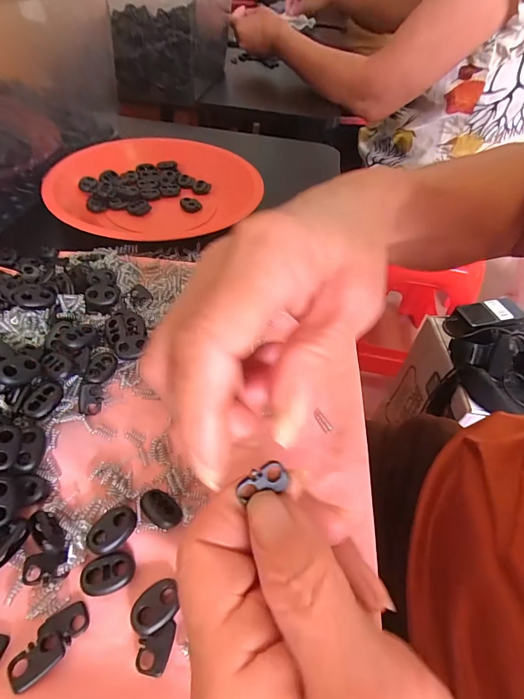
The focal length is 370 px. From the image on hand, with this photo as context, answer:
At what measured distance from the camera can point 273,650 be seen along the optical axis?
96 mm

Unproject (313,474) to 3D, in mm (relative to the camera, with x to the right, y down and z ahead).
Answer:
(28, 66, 195)

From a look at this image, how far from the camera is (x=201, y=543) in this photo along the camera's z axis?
0.370 feet

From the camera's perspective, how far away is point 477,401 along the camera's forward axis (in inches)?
23.80

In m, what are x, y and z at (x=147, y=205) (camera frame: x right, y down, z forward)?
(-0.109, -0.138, 0.353)

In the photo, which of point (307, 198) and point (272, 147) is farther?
point (272, 147)

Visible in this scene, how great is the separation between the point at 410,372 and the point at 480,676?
0.628 metres

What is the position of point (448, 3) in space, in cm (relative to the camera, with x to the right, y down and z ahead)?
(24.1, -44.7, 47.6)

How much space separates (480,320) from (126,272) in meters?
0.639

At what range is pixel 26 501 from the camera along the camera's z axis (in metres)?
0.171

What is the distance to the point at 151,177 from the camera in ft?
1.266

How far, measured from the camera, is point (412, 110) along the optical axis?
2.127 ft

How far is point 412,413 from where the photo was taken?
75.8 cm

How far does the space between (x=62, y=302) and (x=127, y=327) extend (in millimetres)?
47

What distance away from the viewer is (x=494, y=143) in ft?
1.965

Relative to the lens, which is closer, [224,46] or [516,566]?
[516,566]

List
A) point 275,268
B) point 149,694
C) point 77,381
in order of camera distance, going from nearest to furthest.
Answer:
1. point 275,268
2. point 149,694
3. point 77,381

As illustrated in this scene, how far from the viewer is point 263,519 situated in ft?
0.379

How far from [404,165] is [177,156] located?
489 mm

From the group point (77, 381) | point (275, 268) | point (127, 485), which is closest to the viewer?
point (275, 268)

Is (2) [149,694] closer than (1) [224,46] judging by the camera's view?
Yes

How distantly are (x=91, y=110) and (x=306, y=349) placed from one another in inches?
21.87

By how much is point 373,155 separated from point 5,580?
83.8 cm
